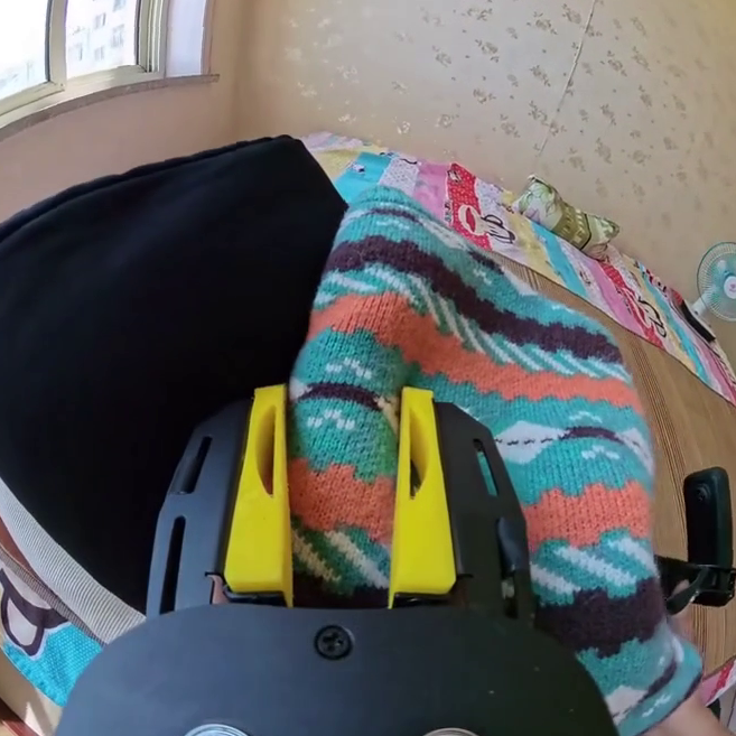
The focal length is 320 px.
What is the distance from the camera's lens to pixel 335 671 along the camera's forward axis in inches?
1.46

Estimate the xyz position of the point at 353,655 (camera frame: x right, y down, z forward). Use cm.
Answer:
(-0.2, 4.9, 4.0)

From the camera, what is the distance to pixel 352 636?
4.3 centimetres

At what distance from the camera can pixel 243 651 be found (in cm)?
3.8

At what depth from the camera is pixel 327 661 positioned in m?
0.038

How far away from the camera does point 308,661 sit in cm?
3.8

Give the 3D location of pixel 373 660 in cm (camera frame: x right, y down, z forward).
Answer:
(0.2, 4.9, 3.9)

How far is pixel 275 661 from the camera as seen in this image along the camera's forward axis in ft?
0.123

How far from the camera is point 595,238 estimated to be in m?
1.055

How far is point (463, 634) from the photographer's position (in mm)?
43

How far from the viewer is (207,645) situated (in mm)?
37

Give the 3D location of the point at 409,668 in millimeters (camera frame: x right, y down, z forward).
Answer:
(8, 51, 38)
